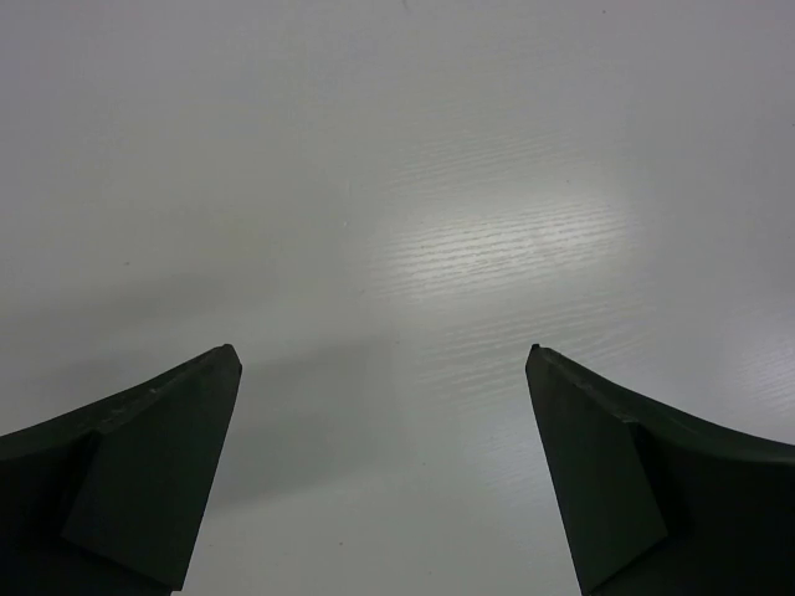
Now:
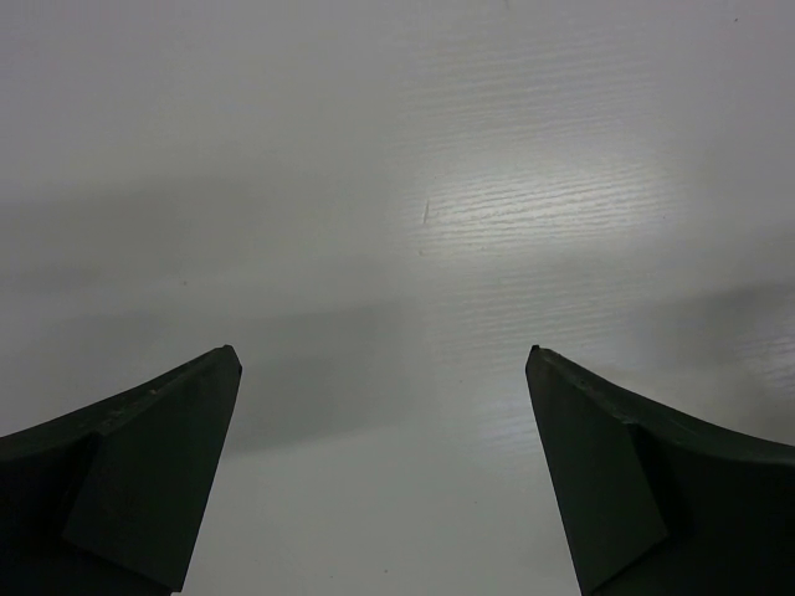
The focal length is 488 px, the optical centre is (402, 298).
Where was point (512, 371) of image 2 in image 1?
[445, 328]
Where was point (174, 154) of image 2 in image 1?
[114, 144]
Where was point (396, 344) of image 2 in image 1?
[332, 308]
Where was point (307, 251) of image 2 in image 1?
[242, 225]
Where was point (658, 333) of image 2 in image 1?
[578, 284]
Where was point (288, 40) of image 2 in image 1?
[215, 41]
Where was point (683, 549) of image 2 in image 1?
on the gripper
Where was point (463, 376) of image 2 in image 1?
[399, 336]
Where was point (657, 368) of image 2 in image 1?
[581, 317]
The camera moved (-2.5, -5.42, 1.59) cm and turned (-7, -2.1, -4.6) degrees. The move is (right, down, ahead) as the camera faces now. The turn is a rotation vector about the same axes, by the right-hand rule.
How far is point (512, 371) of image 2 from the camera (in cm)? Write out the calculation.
Same point in image 1: (445, 328)
Lens distortion: small
Without the rotation = (445, 328) rotated by (7, 2.1, 4.6) degrees = (463, 272)
Shift in y = 272 − 371 = -99 px
Pixels from centre = 272 − 298 = -26 px
Depth = (focal length × move down − pixels from centre × move ahead) ÷ shift = (488 × (-5.42) − (-26) × 1.59) ÷ (-99) = (-2644.96 − (-41.34)) ÷ (-99) = -2603.62 ÷ (-99) = 26.3 cm
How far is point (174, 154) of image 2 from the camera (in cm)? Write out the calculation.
Same point in image 1: (114, 144)
Lens distortion: small
Without the rotation = (114, 144) rotated by (7, 2.1, 4.6) degrees = (140, 56)
Shift in y = 56 − 154 = -98 px
Pixels from centre = 56 − 298 = -242 px
Depth = (focal length × move down − pixels from centre × move ahead) ÷ shift = (488 × (-5.42) − (-242) × 1.59) ÷ (-98) = (-2644.96 − (-384.78)) ÷ (-98) = -2260.18 ÷ (-98) = 23.1 cm
